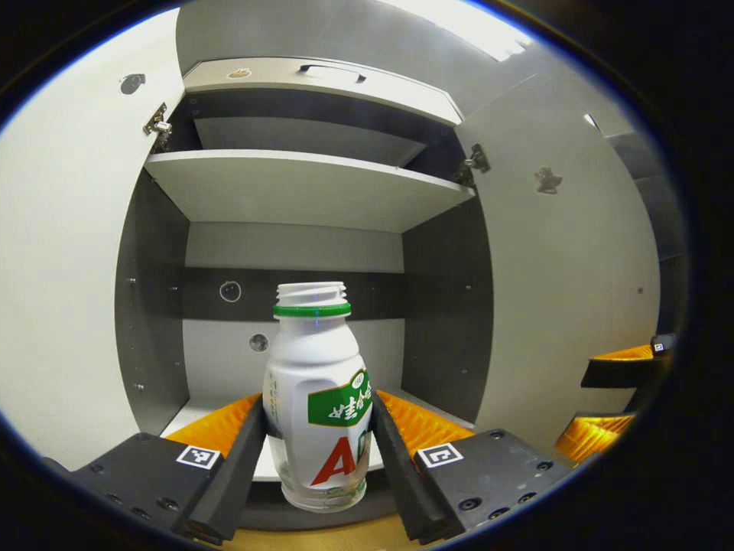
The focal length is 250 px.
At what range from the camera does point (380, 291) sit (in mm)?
563

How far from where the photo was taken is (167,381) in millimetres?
265

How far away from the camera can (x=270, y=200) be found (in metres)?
0.372

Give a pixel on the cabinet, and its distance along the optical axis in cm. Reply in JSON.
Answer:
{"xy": [297, 187], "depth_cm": 34.2}

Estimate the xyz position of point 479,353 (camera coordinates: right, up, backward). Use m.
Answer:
(0.188, -0.137, -0.348)

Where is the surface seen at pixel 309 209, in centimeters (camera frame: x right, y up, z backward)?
(-10.3, 14.0, -42.9)

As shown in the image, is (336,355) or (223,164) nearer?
(336,355)

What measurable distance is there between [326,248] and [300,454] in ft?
1.538

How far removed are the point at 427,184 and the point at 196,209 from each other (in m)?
0.409

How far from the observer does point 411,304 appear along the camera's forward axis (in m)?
0.559

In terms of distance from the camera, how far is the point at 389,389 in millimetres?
552

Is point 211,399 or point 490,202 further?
point 211,399

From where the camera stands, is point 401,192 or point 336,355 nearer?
point 336,355

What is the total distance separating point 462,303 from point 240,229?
46.3cm

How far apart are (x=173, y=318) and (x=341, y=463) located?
41.4 centimetres

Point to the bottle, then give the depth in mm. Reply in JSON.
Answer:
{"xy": [317, 398], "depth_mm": 98}

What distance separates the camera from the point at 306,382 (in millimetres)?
98

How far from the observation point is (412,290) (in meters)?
0.558

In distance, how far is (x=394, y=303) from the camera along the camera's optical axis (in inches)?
22.65
